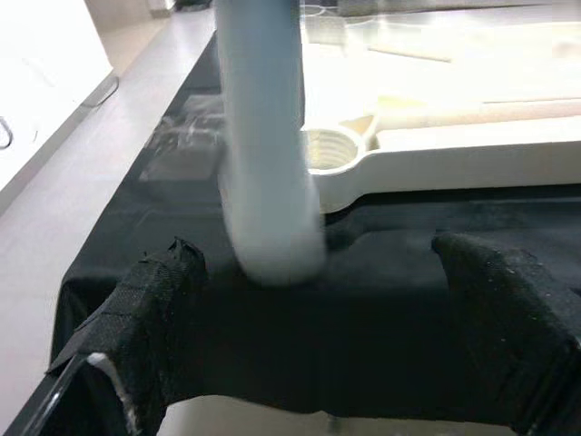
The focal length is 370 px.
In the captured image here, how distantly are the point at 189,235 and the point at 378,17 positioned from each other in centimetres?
33.3

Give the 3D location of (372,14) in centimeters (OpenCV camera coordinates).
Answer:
(8.5, -22.1, 39.9)

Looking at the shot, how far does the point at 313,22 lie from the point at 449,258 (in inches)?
15.03

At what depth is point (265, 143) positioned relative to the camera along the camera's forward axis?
0.469ft

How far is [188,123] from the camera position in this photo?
305 mm

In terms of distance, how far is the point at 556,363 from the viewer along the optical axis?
0.199ft

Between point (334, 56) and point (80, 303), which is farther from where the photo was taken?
point (334, 56)

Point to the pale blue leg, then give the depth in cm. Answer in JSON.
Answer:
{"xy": [265, 163], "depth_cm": 14.9}

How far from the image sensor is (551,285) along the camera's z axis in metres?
0.069

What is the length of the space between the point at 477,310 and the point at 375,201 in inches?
5.30

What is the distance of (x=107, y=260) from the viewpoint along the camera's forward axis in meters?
0.197

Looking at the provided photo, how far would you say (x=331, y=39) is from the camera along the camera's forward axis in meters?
0.393

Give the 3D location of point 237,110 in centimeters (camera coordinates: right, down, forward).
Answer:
(-2.1, -4.0, 13.7)

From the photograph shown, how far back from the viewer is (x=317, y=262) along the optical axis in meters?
0.187

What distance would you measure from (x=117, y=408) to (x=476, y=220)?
192mm

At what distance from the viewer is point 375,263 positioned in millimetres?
182

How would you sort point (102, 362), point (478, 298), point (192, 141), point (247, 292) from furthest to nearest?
1. point (192, 141)
2. point (247, 292)
3. point (478, 298)
4. point (102, 362)

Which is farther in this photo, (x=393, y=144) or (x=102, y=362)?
(x=393, y=144)
